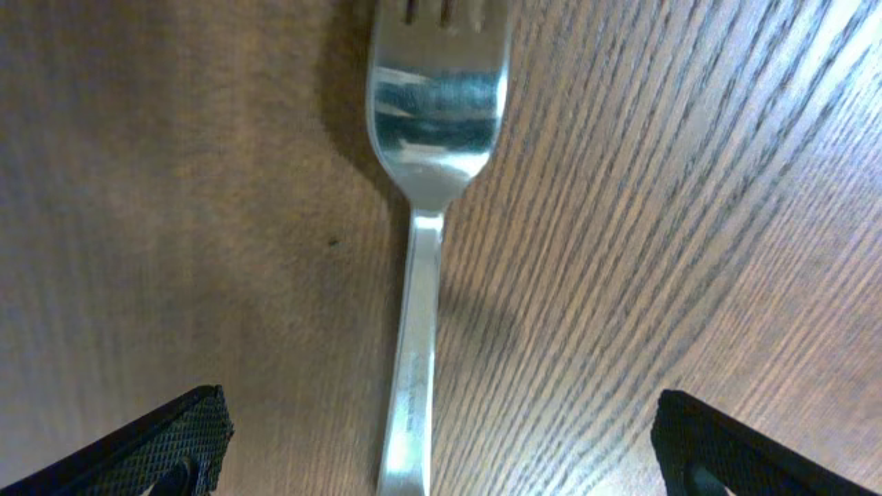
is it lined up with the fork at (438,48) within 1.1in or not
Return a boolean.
False
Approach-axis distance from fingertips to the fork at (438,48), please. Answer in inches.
1.0
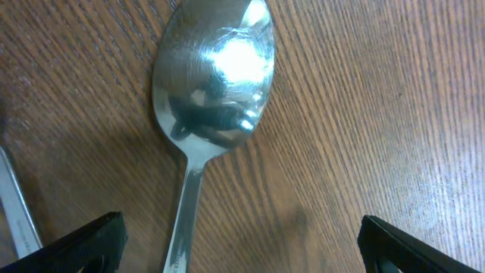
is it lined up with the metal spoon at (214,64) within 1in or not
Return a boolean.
False
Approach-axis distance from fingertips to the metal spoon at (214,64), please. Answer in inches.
0.8
